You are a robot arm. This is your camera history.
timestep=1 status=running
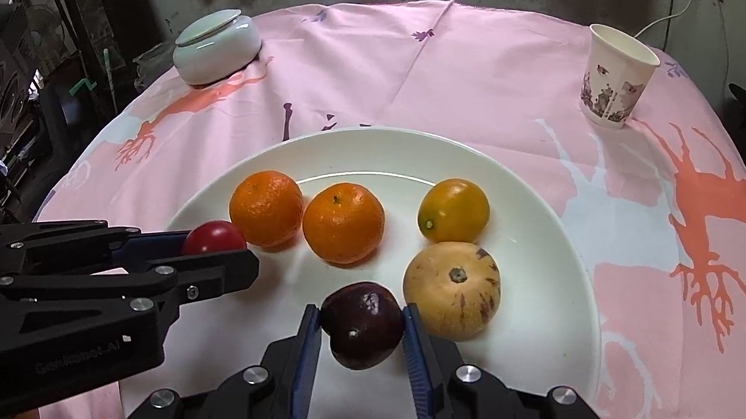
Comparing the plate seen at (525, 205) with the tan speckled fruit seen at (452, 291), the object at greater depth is the plate.
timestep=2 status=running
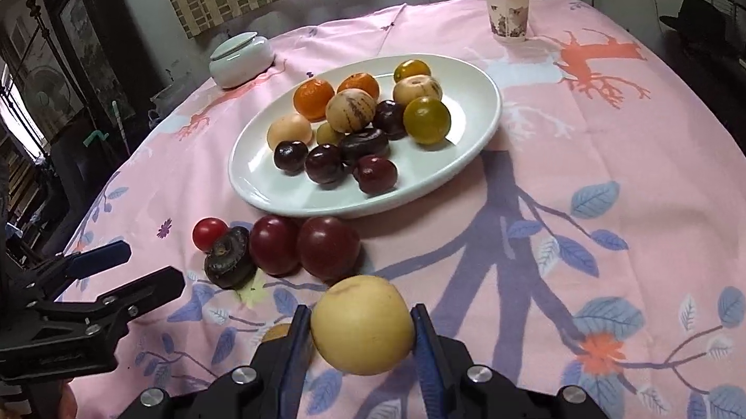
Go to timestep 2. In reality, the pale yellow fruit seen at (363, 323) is 3.6 centimeters wide.
